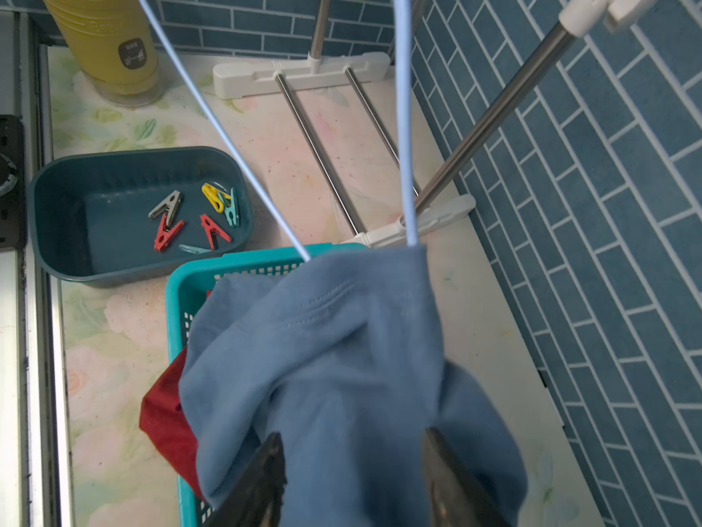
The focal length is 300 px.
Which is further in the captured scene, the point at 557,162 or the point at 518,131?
the point at 518,131

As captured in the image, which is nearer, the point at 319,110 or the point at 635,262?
the point at 635,262

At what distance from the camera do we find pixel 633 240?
0.418 metres

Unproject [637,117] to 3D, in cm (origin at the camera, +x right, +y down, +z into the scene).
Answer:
(37.2, -17.7, 39.5)

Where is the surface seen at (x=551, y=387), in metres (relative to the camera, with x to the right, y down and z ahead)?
(0.380, 0.219, 0.560)

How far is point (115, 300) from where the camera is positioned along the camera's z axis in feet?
1.291

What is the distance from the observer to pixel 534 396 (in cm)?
54.7

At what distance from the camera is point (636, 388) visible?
0.440m

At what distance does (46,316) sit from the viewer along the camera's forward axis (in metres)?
0.365

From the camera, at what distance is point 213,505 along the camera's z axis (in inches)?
6.31

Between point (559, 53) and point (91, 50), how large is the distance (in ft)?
1.857

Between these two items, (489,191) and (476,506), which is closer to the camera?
(476,506)

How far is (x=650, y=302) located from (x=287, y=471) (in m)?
0.523

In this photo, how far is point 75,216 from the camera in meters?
0.406

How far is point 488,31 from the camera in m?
0.556

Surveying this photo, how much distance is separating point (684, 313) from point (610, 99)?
0.920 ft

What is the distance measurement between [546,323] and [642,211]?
224mm
